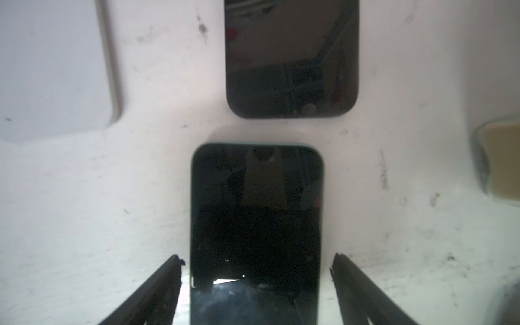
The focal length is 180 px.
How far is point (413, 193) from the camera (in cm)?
10.6
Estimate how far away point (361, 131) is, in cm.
10.6
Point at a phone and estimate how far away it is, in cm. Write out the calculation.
Pixel: (255, 255)
Edges: (190, 233), (320, 236)
Size in pixels = √((320 − 190)² + (236 − 233)²) = 130 px
Real size ≈ 7.1 cm
Distance = focal length × real size ÷ size in pixels = 180 × 7.1 ÷ 130 = 9.8 cm
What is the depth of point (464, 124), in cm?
10.5
